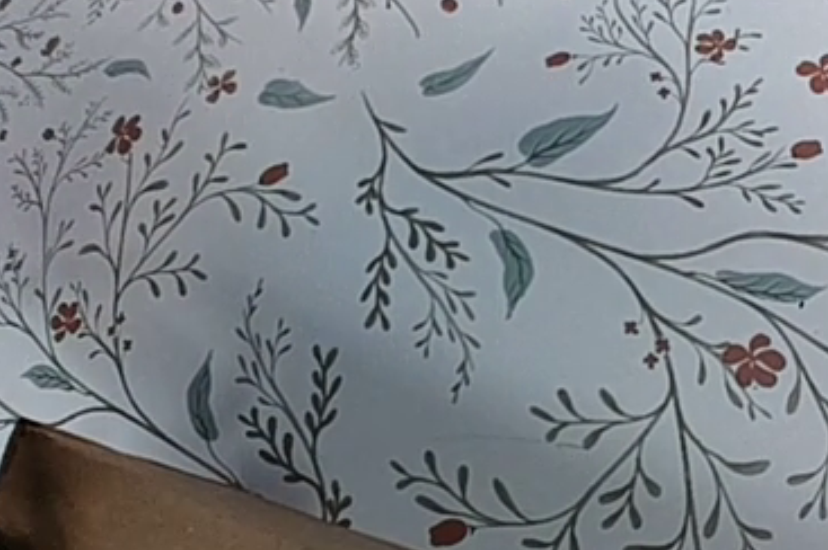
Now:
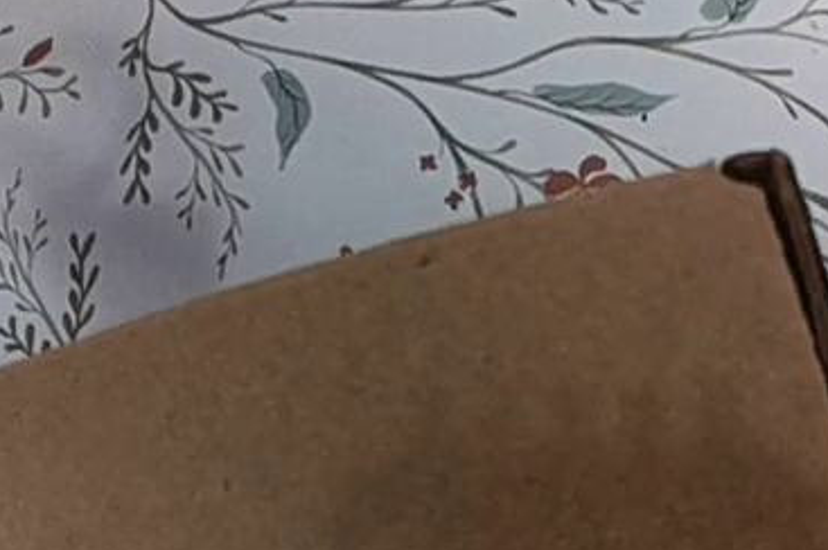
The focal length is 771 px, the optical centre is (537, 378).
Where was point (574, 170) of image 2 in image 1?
[745, 344]
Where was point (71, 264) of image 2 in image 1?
[314, 372]
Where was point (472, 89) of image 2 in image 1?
[667, 268]
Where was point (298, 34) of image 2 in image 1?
[520, 200]
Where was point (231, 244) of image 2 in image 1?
[464, 376]
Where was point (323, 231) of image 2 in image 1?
[543, 376]
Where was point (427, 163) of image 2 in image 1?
[630, 328]
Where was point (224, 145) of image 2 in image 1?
[457, 290]
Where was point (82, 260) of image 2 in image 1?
[325, 369]
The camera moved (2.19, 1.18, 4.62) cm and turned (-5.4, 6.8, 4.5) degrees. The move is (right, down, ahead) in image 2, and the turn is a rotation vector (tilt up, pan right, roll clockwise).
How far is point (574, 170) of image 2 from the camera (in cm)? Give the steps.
Match in image 1: (745, 344)
Lens distortion: small
With the camera's turn undone = (745, 344) rotated by (5.4, -6.8, -4.5) degrees = (645, 260)
Shift in y = 260 - 170 = 90 px
Pixels from centre = 260 - 378 = -118 px
Depth = (focal length * move down - pixels from centre * move ahead) / shift = (771 * 1.18 - (-118) * 4.62) / 90 = (909.78 - (-545.16)) / 90 = 1454.94 / 90 = 16.2 cm
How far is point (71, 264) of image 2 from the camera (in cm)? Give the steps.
Match in image 1: (314, 372)
Lens distortion: too large to triangulate
Depth: about 16.2 cm
